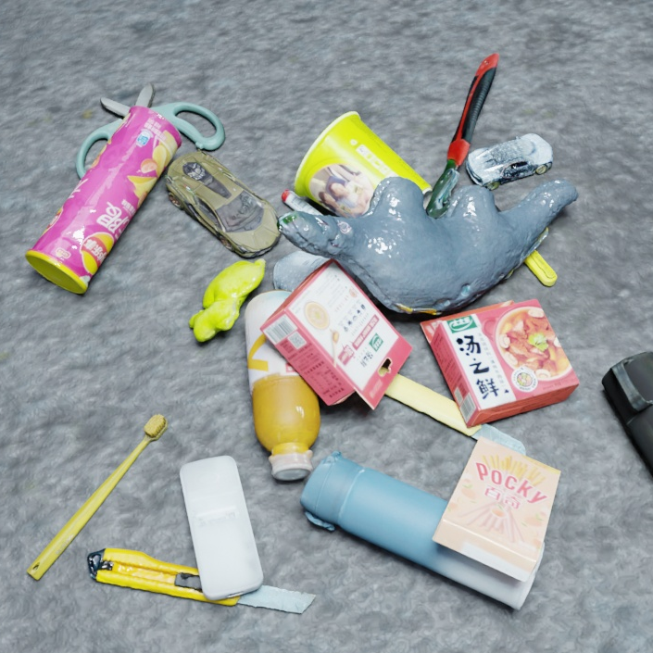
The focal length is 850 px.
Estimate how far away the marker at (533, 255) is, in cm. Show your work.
Edge pixels: (547, 228), (502, 280)
Actual size parallel to the image plane ≈ 7.5 cm
Size in the image = sqrt((547 - 502)^2 + (280 - 228)^2) = 69 px
Depth = focal length * actual size / size in the image = 850 * 7.5 / 69 = 92.4 cm
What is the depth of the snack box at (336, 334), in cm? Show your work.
Edge pixels: (291, 291), (384, 394)
Actual size parallel to the image plane ≈ 13.6 cm
Size in the image = sqrt((384 - 291)^2 + (394 - 291)^2) = 139 px
Depth = focal length * actual size / size in the image = 850 * 13.6 / 139 = 83.2 cm
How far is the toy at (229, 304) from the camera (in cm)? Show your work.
Edge pixels: (250, 261), (198, 341)
Actual size parallel to the image plane ≈ 10.1 cm
Size in the image = sqrt((250 - 198)^2 + (341 - 261)^2) = 95 px
Depth = focal length * actual size / size in the image = 850 * 10.1 / 95 = 90.4 cm
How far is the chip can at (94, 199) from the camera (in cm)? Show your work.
Edge pixels: (164, 118), (48, 280)
Actual size parallel to the image plane ≈ 21.9 cm
Size in the image = sqrt((164 - 48)^2 + (280 - 118)^2) = 199 px
Depth = focal length * actual size / size in the image = 850 * 21.9 / 199 = 93.5 cm
